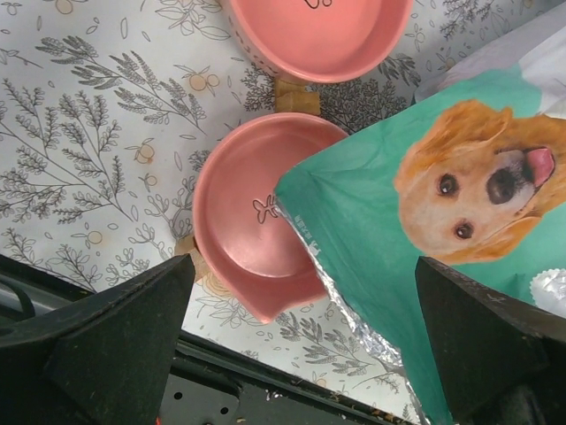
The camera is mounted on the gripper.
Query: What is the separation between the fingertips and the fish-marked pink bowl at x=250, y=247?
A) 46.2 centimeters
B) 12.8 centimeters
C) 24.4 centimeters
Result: B) 12.8 centimeters
